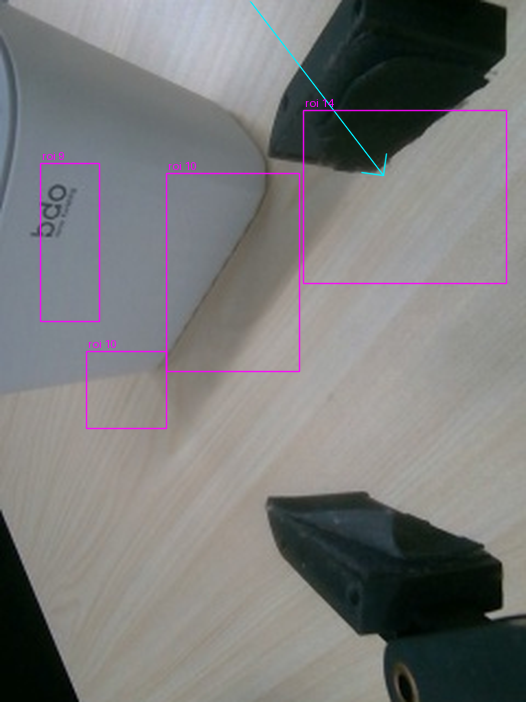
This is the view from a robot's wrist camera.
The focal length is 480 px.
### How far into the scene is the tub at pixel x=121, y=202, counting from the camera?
6.7 inches

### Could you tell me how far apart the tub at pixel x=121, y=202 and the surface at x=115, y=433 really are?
7.6 inches

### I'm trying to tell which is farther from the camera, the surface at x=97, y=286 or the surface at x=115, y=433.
the surface at x=115, y=433

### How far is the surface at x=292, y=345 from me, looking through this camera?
8.6 inches

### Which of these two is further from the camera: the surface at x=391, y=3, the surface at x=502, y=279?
the surface at x=502, y=279

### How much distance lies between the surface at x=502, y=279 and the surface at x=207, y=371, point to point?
5.9 inches

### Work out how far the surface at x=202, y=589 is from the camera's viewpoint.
10.7 inches

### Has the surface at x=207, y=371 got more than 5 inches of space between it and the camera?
yes

